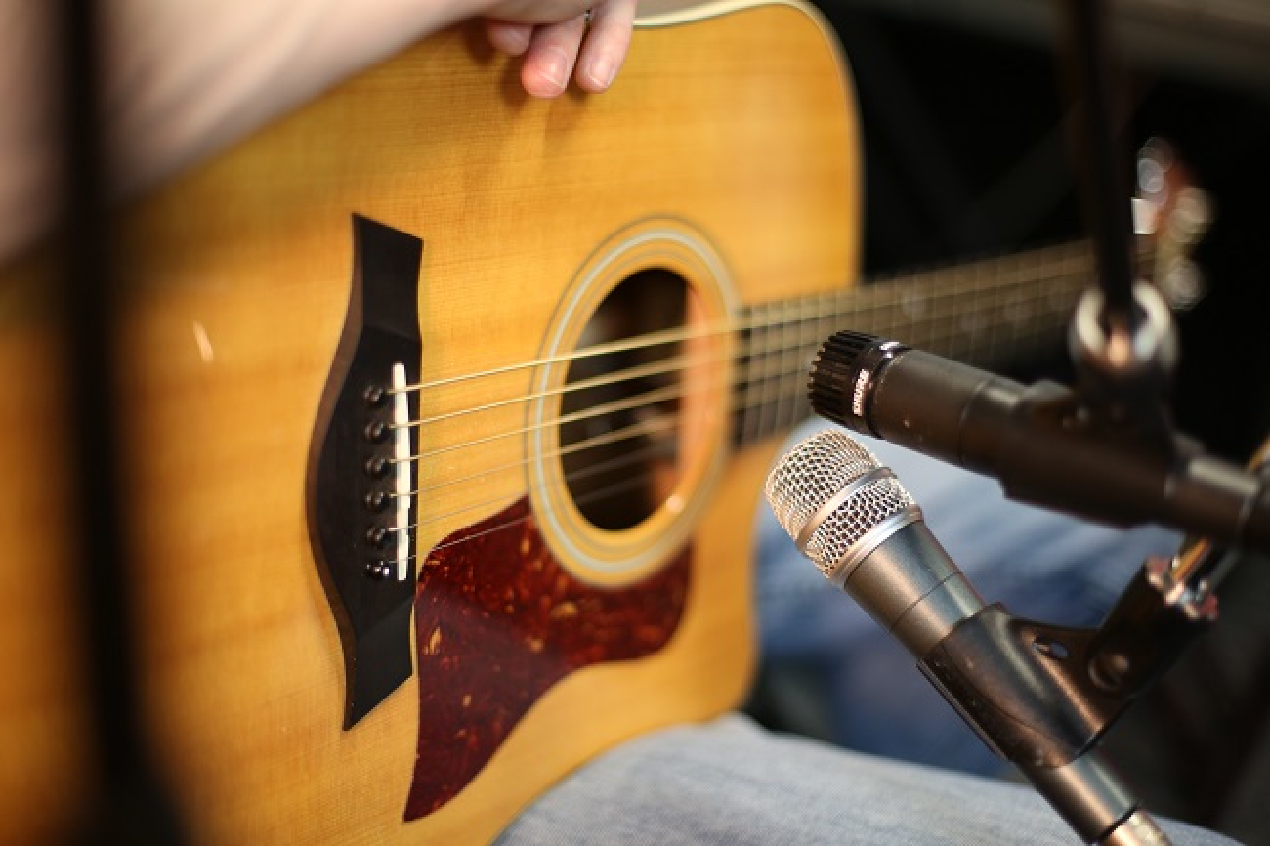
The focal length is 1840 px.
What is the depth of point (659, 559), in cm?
78.5
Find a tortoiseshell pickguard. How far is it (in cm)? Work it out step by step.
Position in the image: (514, 639)
Edge pixels: (405, 815), (686, 549)
Span in the image = √((686 − 405)² + (815 − 549)²) = 387 px
Real span ≈ 14.7 cm
Depth = focal length × real span / span in the image = 1840 × 14.7 / 387 = 69.9 cm
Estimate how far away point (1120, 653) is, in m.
0.579
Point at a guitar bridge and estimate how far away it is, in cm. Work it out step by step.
Position in the image: (370, 465)
Edge pixels: (350, 727), (378, 223)
Span in the image = √((378 − 350)² + (727 − 223)²) = 505 px
Real span ≈ 17.6 cm
Depth = focal length × real span / span in the image = 1840 × 17.6 / 505 = 64.1 cm
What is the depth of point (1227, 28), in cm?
114.9
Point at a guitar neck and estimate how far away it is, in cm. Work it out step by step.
Position in the image: (915, 319)
Edge pixels: (739, 374), (1091, 272)
Span in the image = √((1091 − 739)² + (374 − 272)²) = 366 px
Real span ≈ 18.6 cm
Depth = focal length × real span / span in the image = 1840 × 18.6 / 366 = 93.5 cm
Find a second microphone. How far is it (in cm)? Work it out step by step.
Position in the image: (1032, 442)
Edge pixels: (813, 364), (1267, 524)
Span in the image = √((1267 − 813)² + (524 − 364)²) = 481 px
Real span ≈ 14.4 cm
Depth = focal length × real span / span in the image = 1840 × 14.4 / 481 = 55.1 cm
